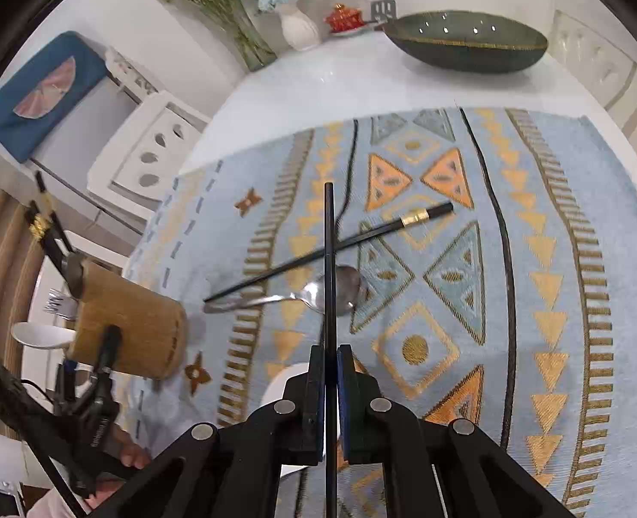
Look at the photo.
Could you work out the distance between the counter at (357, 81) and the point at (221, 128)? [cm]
around 30.6 cm
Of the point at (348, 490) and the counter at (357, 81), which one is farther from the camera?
the counter at (357, 81)
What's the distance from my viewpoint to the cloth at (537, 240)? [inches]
around 6.0 in
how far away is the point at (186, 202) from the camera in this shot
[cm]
around 40.4 cm
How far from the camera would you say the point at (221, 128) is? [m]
around 0.509 m
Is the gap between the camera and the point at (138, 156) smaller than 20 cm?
no
